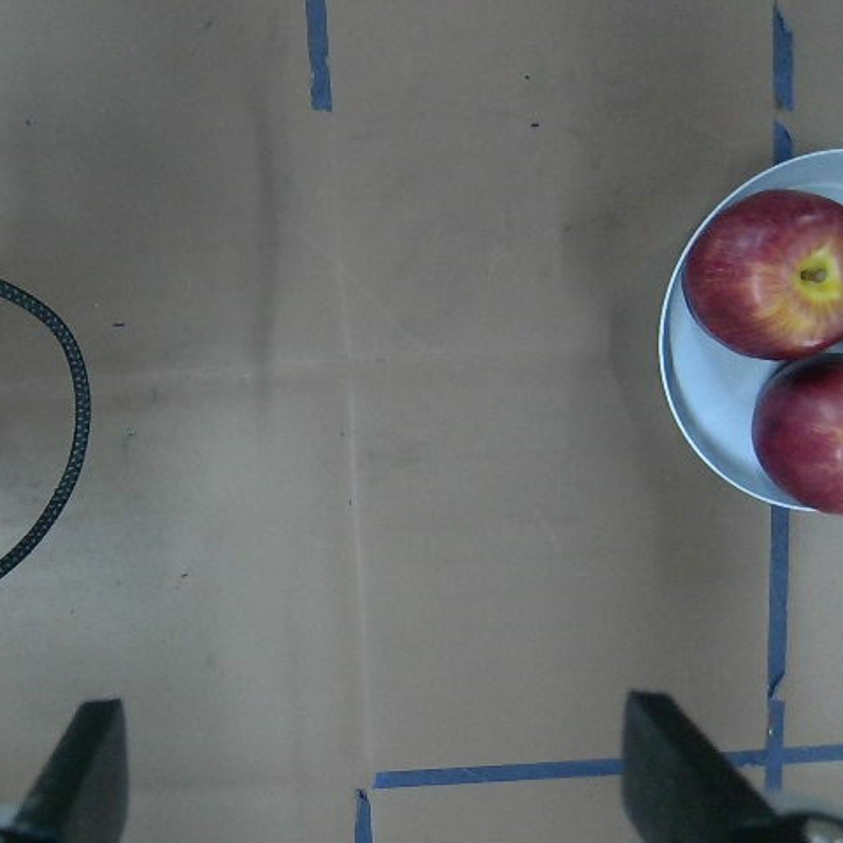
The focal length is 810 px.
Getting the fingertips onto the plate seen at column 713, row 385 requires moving 20 centimetres to the right, 5 centimetres up and 27 centimetres forward.
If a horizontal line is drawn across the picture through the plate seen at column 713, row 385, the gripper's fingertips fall below it.
